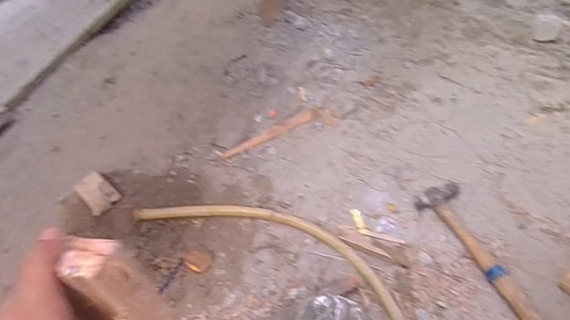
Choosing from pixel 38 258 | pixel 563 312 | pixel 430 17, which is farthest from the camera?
pixel 430 17

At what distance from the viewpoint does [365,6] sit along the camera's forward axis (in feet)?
4.24

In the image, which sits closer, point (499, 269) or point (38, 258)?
point (38, 258)

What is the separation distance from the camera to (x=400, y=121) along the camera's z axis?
96.7cm

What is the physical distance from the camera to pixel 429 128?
950mm

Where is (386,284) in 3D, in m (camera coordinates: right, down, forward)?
(0.180, 0.222, 0.726)

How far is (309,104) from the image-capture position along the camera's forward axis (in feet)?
3.32

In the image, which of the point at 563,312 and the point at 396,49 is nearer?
the point at 563,312

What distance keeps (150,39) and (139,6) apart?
255 mm

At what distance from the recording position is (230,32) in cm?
118.8

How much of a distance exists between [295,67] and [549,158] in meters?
0.64

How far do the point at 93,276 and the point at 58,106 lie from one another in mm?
861

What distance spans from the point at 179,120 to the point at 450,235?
2.125 ft

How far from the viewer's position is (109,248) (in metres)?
0.30

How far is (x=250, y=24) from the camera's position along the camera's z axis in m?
1.21

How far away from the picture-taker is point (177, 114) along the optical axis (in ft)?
3.24

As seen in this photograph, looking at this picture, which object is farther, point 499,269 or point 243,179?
point 243,179

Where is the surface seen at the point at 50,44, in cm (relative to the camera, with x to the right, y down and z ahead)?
(-65.7, -32.4, 114.0)

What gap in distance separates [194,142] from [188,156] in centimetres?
4.2

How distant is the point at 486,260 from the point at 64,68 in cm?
109.2

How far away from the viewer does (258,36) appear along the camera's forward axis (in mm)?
1172

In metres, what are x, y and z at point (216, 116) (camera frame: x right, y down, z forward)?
(-0.166, -0.107, 0.988)

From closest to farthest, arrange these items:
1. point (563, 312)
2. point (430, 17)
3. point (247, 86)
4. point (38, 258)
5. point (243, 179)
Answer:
point (38, 258) → point (563, 312) → point (243, 179) → point (247, 86) → point (430, 17)
